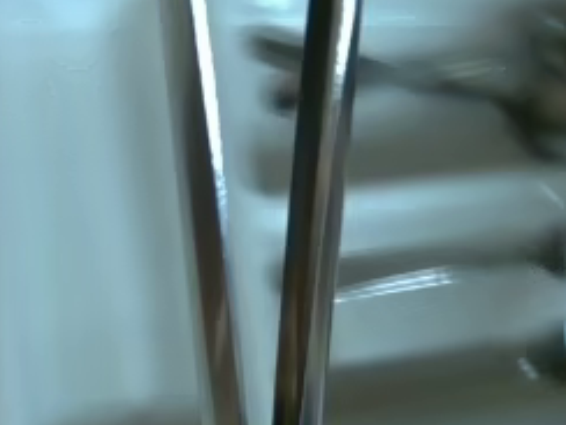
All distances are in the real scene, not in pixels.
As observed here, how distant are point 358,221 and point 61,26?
0.474 feet

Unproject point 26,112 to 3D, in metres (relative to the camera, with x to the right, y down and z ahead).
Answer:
(-0.099, -0.038, 0.288)

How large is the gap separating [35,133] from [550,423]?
0.766ft

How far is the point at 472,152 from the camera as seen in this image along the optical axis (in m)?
0.344

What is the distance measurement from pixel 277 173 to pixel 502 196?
0.107m

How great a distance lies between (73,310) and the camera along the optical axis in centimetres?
27.8

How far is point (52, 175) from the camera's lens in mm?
286

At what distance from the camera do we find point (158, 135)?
30.0cm

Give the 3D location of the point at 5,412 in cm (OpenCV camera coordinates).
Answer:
(-9.8, 7.1, 26.3)

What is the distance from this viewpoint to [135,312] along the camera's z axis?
284 mm

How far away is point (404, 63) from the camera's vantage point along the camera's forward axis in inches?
13.49

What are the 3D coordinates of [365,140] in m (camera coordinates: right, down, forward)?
(0.036, -0.031, 0.329)

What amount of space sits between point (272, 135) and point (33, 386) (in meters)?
0.136

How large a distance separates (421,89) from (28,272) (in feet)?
0.612

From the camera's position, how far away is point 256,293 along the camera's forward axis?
0.874 ft

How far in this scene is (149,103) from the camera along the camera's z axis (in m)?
0.302

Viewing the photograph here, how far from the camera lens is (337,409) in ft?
0.987

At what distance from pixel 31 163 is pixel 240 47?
9.9 centimetres
